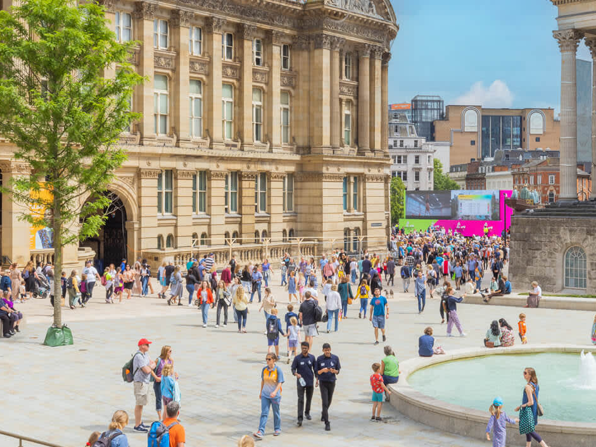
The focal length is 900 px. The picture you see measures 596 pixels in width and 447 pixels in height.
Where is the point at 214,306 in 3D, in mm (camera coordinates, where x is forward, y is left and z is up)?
(33462, 3027, -3047)

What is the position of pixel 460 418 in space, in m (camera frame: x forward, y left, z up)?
(15.23, -2.78, -3.33)

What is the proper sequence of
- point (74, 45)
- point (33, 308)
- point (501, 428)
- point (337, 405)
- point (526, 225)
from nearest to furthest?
point (501, 428) → point (337, 405) → point (74, 45) → point (33, 308) → point (526, 225)

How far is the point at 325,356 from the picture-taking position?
1618 cm

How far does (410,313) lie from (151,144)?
66.3 feet

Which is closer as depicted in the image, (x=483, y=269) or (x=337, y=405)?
(x=337, y=405)

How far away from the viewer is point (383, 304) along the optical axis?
24.8m

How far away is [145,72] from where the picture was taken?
156 feet

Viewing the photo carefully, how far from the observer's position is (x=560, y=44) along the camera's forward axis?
44.9 metres

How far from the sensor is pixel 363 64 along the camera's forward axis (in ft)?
199

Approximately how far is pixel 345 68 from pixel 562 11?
18.5 m

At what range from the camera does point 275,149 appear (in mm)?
55634

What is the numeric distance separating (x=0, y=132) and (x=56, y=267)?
4.02 metres

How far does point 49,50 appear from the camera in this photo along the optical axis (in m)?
24.9

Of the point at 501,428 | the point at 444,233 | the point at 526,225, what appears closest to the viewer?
the point at 501,428

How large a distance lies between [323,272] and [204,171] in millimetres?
13507

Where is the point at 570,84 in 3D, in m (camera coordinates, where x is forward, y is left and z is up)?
(44.96, -14.01, 7.14)

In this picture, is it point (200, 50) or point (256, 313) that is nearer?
point (256, 313)

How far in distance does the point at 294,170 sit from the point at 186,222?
10277mm

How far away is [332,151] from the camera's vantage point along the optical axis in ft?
189

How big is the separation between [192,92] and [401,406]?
3698cm

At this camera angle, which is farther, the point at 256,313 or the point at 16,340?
the point at 256,313

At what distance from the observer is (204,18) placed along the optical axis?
50.8 m
